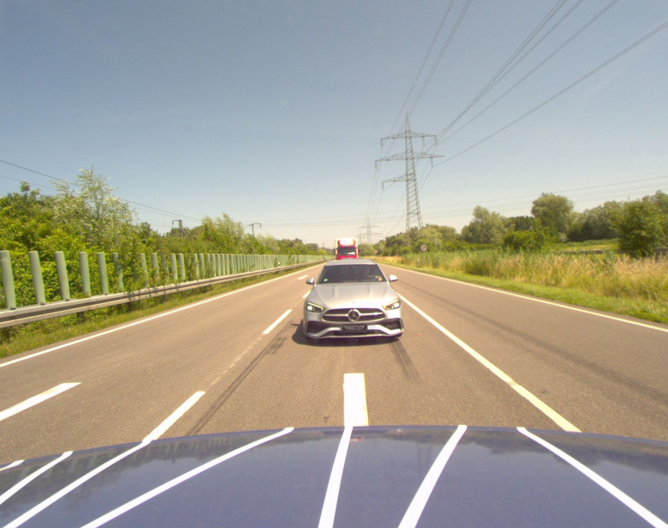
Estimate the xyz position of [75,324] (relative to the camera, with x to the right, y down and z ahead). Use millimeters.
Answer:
(-6508, 1519, 8845)

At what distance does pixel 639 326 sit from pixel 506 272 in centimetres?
1090

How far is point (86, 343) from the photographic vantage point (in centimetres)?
761

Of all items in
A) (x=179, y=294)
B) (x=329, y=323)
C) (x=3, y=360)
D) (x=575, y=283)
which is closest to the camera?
(x=329, y=323)

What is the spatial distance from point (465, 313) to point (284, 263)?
94.8 ft

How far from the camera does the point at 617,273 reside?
9.72 m

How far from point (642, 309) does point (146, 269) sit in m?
14.7

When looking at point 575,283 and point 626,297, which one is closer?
point 626,297

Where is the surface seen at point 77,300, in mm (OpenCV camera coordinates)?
(-6855, 979, 9368)

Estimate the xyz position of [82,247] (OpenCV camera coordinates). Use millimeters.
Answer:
(-9199, -612, 12790)

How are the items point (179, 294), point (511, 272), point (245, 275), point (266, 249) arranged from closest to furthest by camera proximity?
point (179, 294), point (511, 272), point (245, 275), point (266, 249)

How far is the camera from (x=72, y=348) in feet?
23.2

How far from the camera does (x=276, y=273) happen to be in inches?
1288

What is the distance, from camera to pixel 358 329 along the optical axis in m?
5.74

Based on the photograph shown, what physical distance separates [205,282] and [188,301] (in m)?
1.95

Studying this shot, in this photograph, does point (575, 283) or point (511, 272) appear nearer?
point (575, 283)

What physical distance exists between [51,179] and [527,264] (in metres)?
24.8

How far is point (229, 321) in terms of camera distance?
9269 millimetres

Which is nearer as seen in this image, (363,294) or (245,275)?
(363,294)

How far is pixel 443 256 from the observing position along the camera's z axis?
1197 inches

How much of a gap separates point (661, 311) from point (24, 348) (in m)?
14.0

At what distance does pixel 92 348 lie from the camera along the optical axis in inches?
277

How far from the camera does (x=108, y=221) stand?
1486cm
